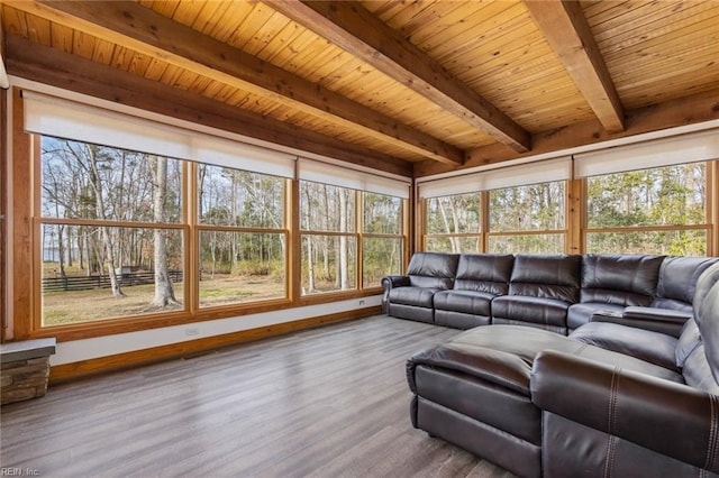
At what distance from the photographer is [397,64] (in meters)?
2.31

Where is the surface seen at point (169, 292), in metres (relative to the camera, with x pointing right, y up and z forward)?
(-1.96, -0.55, 3.21)

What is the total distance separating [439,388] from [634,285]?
2.98 meters

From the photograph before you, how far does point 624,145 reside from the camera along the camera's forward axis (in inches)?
149

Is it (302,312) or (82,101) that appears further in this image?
(302,312)

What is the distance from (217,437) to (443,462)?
125cm

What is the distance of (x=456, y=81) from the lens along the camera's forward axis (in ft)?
9.72

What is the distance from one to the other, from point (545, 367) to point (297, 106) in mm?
2855

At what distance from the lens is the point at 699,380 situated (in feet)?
4.34

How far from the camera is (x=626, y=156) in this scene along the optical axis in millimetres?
3754

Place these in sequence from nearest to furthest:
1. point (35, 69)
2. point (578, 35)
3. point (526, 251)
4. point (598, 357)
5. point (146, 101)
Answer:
point (598, 357) < point (578, 35) < point (35, 69) < point (146, 101) < point (526, 251)

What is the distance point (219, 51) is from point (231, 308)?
253cm

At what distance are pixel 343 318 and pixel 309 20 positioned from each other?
3732 mm

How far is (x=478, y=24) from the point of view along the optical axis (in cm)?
221

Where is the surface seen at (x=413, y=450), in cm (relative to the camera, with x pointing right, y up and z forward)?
(29, -113, 167)

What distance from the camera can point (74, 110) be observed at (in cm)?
261

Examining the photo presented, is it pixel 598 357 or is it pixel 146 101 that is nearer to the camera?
pixel 598 357

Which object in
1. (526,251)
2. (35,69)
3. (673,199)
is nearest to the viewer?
(35,69)

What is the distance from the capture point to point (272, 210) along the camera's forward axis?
161 inches

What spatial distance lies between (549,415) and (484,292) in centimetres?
309

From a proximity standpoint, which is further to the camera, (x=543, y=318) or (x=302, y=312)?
(x=302, y=312)

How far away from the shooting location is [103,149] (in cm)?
289

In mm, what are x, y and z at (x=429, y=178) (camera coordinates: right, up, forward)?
(1269, 1086, 5633)
